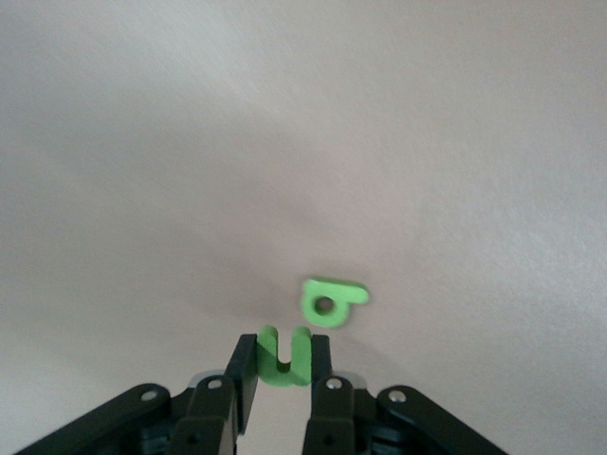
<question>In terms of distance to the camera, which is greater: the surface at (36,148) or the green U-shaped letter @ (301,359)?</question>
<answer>The surface at (36,148), by depth.</answer>
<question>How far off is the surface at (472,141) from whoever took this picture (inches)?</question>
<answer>The camera is 7.0 inches from the surface at (472,141).</answer>
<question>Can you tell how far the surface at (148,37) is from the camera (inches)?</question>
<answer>Maybe 7.7 inches.</answer>
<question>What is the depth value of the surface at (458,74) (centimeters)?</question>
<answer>17.5 centimeters from the camera.</answer>
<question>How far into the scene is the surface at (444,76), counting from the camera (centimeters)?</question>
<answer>Around 17.6 centimeters.</answer>
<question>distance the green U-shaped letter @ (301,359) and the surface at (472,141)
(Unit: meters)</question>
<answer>0.129 meters</answer>
